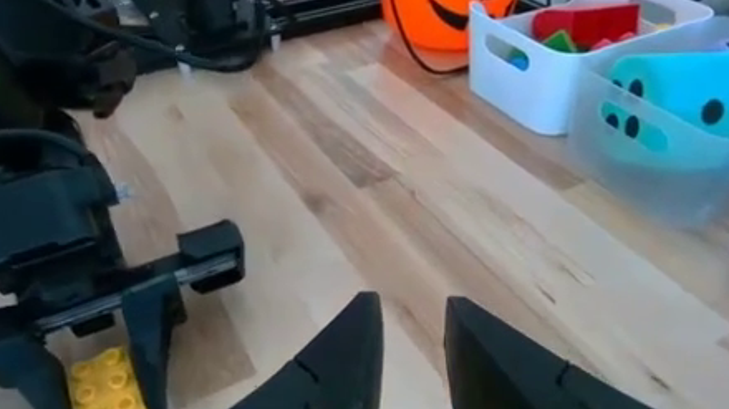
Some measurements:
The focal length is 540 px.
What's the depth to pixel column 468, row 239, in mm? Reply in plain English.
381 millimetres, roughly.
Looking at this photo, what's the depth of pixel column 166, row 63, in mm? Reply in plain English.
Close to 582 millimetres.
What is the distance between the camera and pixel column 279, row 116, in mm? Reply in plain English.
About 510 millimetres from the camera.
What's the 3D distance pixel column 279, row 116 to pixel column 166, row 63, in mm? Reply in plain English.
roughly 166 millimetres
